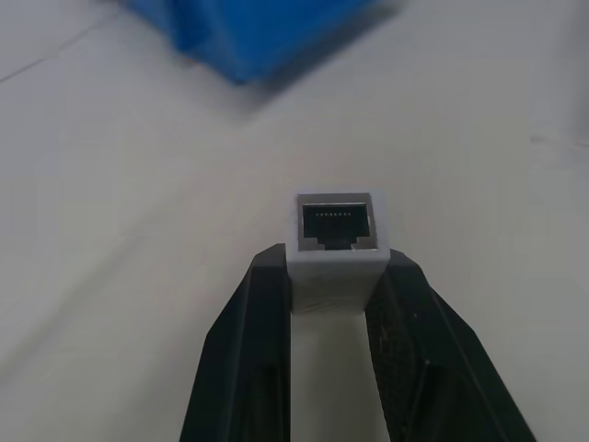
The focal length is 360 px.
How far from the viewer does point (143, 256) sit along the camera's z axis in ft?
0.429

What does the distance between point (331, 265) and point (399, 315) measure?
0.016 metres

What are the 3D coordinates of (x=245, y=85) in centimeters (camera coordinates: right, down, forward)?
(-2.4, -6.7, 17.6)

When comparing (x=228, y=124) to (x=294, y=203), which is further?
(x=228, y=124)

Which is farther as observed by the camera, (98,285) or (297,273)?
(98,285)

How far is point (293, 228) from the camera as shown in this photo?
0.251ft

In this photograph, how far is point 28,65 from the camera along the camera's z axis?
7.51 inches

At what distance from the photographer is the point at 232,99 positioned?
17.2 cm

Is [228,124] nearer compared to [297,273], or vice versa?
[297,273]

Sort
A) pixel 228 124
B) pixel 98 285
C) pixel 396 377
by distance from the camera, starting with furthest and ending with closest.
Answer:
pixel 228 124 > pixel 98 285 > pixel 396 377

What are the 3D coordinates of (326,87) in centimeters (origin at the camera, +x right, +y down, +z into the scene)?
(1.5, -6.6, 17.6)

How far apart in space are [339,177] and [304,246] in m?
0.078

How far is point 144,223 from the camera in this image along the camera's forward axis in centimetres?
13.8

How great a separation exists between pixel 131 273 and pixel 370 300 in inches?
3.40

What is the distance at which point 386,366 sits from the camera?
7.5cm

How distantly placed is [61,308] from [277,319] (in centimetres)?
9.4

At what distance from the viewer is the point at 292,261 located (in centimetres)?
7.4

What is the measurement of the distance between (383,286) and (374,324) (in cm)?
1.3

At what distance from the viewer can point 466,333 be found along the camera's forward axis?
65 millimetres

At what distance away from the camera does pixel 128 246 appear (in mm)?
133

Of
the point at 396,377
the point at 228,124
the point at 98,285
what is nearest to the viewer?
the point at 396,377

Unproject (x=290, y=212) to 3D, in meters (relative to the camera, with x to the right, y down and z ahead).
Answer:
(-0.001, -0.002, 0.078)
